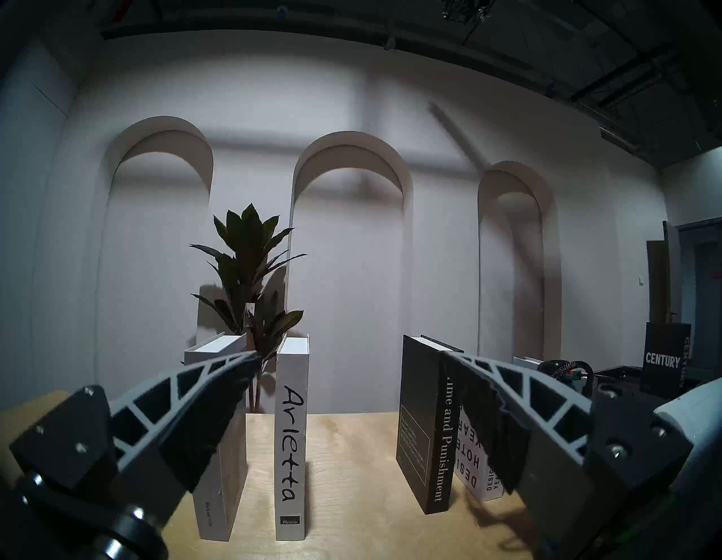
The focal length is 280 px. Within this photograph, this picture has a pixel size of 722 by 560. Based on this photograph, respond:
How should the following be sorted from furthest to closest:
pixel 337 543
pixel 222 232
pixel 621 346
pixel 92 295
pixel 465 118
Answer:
pixel 621 346 > pixel 465 118 > pixel 92 295 > pixel 222 232 > pixel 337 543

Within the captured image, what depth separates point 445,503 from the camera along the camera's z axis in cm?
38.4

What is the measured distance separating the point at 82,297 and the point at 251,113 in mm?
1582

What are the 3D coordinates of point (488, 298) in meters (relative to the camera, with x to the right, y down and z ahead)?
(1.047, 0.160, 2.073)

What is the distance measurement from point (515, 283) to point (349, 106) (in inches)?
72.22

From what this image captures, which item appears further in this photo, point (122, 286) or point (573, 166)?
point (573, 166)

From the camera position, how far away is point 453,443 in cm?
39.2

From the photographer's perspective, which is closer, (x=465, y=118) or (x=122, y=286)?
(x=122, y=286)

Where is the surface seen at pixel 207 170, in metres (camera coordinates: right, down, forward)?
(-0.987, -0.725, 1.756)

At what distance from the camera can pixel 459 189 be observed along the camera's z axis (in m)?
1.88

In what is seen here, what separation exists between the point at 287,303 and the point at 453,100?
6.358ft

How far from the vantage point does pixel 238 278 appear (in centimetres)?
138.8

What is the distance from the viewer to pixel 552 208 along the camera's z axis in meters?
2.08

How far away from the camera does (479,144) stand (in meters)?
1.94

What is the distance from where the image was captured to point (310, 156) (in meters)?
1.89

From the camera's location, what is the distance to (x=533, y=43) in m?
3.08

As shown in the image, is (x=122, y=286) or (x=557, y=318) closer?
(x=122, y=286)

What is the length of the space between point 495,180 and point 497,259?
0.66 metres

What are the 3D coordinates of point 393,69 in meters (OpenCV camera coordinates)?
(0.294, -1.548, 1.866)

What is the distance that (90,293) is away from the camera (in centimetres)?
149.6

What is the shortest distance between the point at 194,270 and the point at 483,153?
7.199ft

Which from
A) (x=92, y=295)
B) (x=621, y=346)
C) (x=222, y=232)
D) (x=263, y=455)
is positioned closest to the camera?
(x=263, y=455)

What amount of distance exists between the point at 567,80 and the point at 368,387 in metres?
5.41
